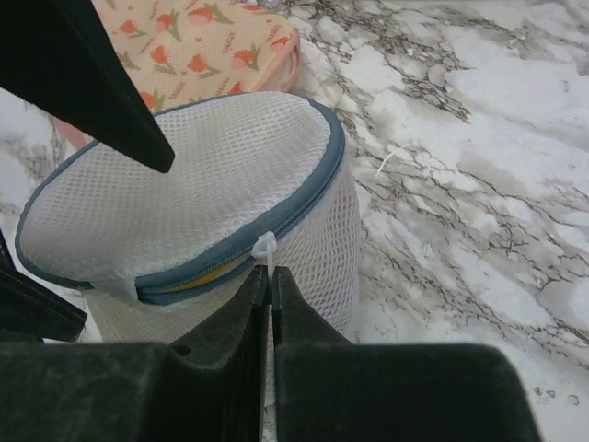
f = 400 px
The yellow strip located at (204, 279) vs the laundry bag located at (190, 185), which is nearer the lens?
yellow strip
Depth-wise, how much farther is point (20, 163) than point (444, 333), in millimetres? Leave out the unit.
131
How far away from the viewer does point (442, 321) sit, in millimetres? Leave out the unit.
265
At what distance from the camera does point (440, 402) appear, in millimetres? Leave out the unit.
31
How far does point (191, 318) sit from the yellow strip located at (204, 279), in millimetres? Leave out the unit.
24
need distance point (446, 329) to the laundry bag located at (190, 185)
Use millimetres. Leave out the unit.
191
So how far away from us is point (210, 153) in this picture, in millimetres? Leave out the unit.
195
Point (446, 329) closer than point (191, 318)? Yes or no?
No.
